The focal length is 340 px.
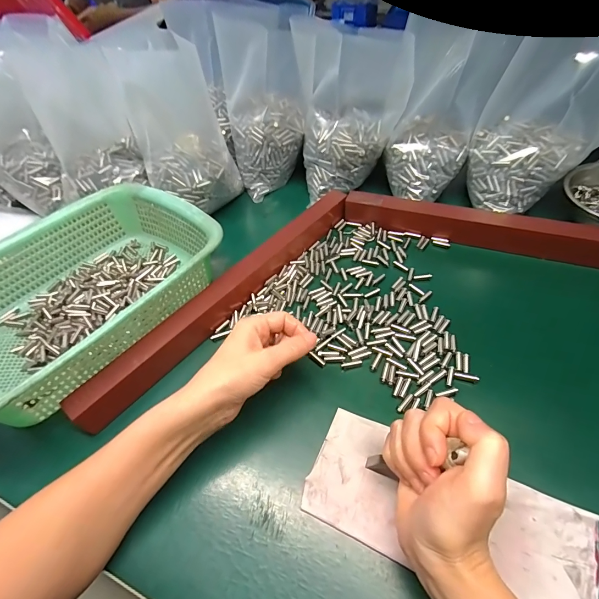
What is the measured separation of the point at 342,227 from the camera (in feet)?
1.580

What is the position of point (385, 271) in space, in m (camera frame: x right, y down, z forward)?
(0.105, -0.034, 0.419)

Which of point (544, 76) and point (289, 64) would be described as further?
point (289, 64)

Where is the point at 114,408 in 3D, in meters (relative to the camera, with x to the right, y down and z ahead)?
(-0.172, 0.101, 0.318)

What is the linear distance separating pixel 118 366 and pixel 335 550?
0.241 meters

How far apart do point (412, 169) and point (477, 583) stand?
0.430 m

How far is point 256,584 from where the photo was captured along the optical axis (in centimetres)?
23.8

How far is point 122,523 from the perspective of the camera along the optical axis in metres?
0.246

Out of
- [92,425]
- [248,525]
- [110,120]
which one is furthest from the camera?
[110,120]

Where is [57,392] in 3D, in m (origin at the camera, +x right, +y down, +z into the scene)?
(-0.216, 0.083, 0.306)

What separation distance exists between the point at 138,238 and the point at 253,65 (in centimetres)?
27.5

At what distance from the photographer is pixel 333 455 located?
0.288m

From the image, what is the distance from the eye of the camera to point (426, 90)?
41.7 centimetres

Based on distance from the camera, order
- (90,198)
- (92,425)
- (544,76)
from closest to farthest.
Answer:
(92,425) < (544,76) < (90,198)

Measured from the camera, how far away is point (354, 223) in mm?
484

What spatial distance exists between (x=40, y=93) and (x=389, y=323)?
0.491 meters

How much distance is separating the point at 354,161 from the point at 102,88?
35.7 cm

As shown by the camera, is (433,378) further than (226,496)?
Yes

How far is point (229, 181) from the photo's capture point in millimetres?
497

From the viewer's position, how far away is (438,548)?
183mm

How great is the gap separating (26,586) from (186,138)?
507 mm

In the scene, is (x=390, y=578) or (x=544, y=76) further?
(x=544, y=76)

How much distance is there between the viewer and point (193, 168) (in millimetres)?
463
